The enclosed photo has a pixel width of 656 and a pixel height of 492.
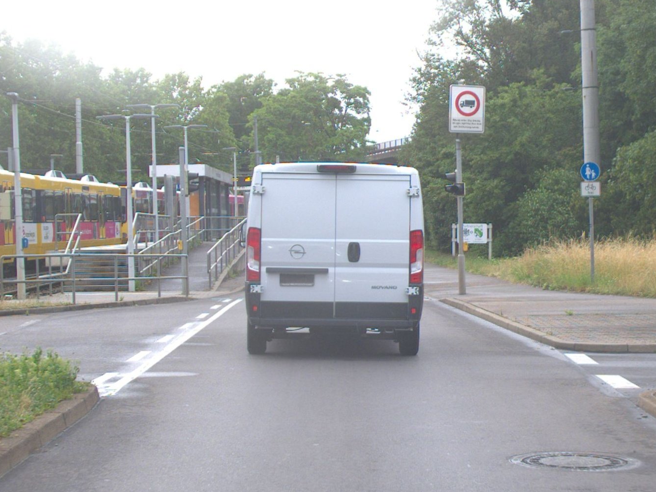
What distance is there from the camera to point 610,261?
36.6 metres

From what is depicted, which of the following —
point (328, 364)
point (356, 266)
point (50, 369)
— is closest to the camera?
point (50, 369)

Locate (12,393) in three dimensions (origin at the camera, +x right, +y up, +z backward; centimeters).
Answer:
(-218, -101, -1169)

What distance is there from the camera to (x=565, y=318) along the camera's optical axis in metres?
24.4

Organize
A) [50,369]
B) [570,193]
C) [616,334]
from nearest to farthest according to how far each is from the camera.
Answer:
[50,369] < [616,334] < [570,193]

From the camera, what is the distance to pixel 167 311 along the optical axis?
87.5 feet

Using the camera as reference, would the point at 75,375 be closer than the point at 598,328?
Yes

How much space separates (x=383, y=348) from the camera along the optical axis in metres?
19.4

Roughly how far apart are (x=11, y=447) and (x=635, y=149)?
132ft

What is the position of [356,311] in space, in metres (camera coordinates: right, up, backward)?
(0.30, -0.71, -18.32)

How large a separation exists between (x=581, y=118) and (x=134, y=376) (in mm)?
43339

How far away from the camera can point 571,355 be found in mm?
18930

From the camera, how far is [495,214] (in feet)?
190

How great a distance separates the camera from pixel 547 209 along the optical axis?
54.7 m

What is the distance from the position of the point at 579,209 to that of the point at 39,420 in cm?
4256

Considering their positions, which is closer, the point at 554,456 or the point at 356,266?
the point at 554,456

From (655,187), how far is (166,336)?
3054cm

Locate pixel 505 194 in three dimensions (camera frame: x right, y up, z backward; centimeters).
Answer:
(599, 173, -5667)

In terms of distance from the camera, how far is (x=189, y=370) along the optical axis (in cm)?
1634

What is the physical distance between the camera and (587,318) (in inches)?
958

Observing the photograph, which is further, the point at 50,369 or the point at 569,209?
the point at 569,209

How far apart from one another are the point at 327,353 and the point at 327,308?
58 centimetres

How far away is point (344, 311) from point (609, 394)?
14.4ft
